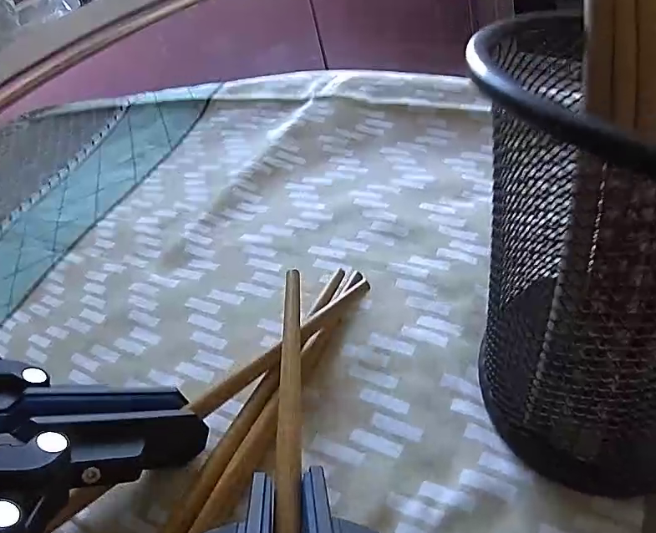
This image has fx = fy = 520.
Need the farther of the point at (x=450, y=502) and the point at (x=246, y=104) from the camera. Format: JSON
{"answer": "point at (x=246, y=104)"}
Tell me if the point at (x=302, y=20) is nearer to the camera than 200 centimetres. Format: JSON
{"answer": true}
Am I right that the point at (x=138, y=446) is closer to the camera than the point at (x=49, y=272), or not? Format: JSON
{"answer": true}
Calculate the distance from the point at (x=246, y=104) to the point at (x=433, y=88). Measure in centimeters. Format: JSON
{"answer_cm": 11.8}
